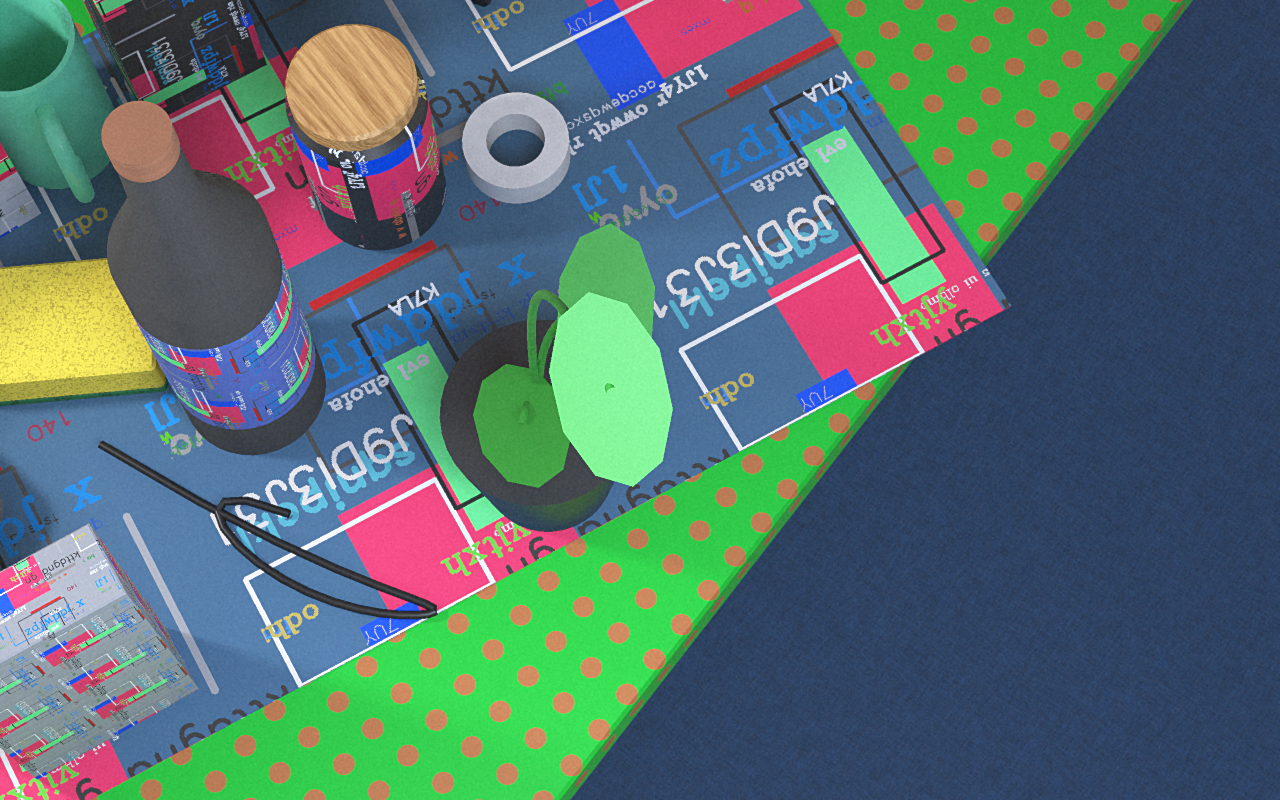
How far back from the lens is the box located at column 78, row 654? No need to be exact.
roughly 1.1 metres

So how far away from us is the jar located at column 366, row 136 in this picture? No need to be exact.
roughly 1.2 metres

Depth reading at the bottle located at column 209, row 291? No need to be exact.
roughly 1.1 metres

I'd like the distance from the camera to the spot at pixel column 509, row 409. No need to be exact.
roughly 1.2 metres

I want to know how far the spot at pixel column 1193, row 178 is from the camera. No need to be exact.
roughly 2.3 metres

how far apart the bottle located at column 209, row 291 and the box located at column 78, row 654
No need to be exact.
roughly 0.2 metres

